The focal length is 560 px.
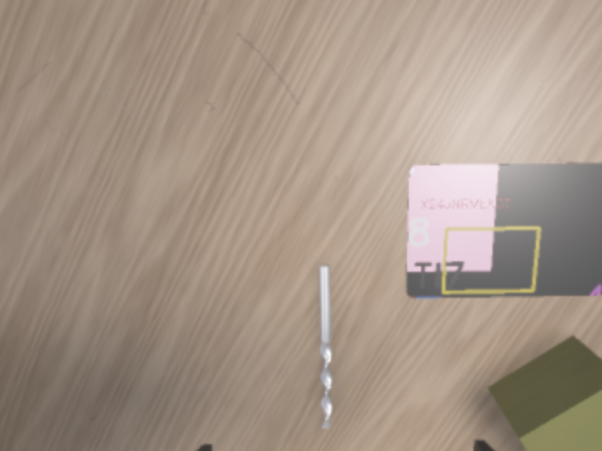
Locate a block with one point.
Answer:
(580,425)

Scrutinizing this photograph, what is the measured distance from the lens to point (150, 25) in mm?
219

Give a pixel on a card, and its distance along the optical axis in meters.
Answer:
(514, 228), 0.224 meters

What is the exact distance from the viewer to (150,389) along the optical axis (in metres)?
0.243

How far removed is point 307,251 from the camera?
23.0 cm

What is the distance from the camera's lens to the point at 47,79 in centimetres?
22.4

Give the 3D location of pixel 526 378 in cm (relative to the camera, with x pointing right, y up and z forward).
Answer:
(9.4, -6.4, 22.4)

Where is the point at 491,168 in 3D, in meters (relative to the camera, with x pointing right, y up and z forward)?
(0.074, 0.022, 0.221)

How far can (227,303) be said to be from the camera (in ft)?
0.771

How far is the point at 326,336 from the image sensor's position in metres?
0.230

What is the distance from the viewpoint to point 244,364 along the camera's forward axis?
23.9 centimetres

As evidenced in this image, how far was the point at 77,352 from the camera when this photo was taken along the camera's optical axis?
0.792ft
